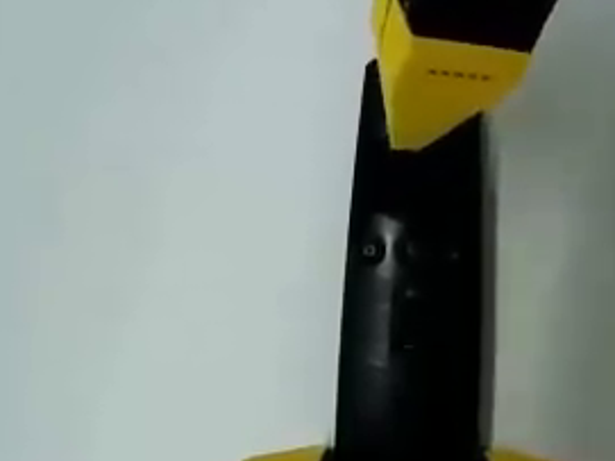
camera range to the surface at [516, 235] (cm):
14
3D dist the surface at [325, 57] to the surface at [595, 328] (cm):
13
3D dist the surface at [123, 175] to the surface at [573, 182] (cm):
16
